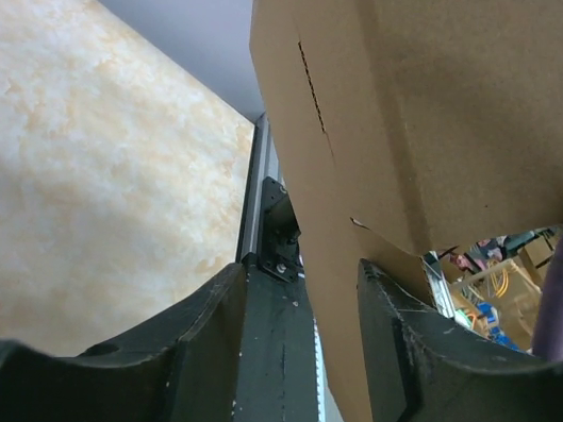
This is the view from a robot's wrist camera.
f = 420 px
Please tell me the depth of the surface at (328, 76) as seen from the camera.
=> 12.6 cm
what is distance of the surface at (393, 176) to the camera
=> 10.0 cm
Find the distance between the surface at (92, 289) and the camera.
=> 37.4 cm
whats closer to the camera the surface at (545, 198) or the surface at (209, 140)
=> The surface at (545, 198)
